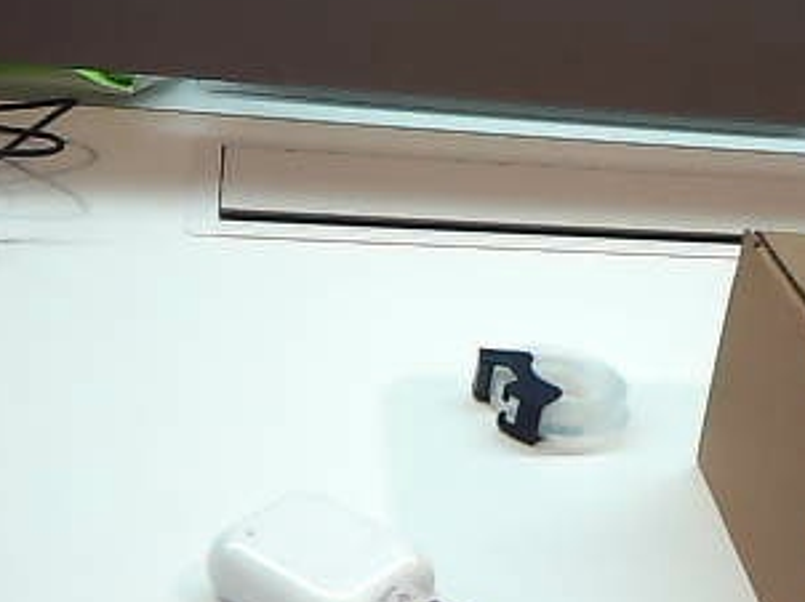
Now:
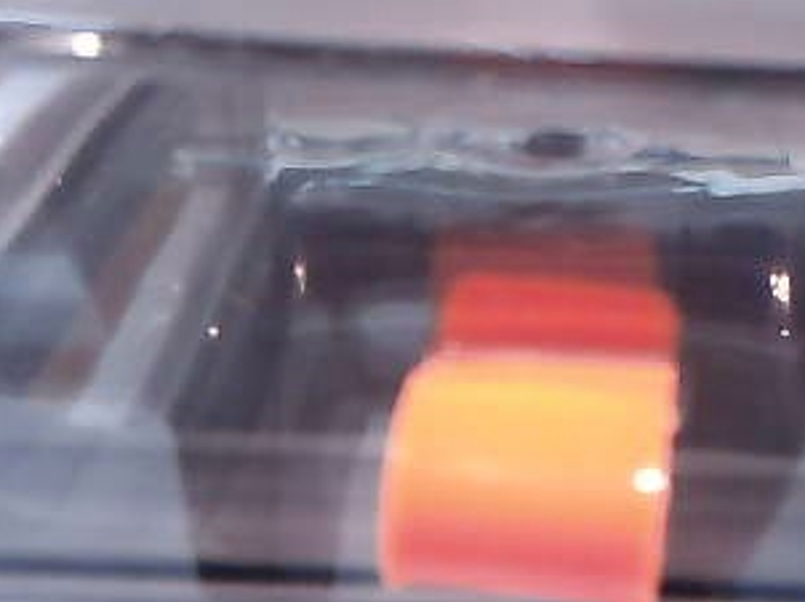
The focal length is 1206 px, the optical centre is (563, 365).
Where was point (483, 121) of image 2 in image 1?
out of view
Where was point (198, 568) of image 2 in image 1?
out of view
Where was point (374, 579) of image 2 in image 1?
out of view
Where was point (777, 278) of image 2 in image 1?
out of view
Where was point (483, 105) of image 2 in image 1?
out of view
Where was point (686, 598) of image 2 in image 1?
out of view
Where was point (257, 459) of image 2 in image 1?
out of view
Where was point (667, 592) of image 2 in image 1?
out of view
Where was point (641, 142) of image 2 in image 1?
out of view
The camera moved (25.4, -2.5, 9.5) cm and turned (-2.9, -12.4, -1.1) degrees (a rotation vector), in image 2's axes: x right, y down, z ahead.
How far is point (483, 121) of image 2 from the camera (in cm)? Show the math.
Same point in image 1: out of view, so can't triangulate
Estimated depth ≈ 7.8 cm
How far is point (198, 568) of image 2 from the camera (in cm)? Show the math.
Same point in image 1: out of view, so can't triangulate
Estimated depth ≈ 9.8 cm
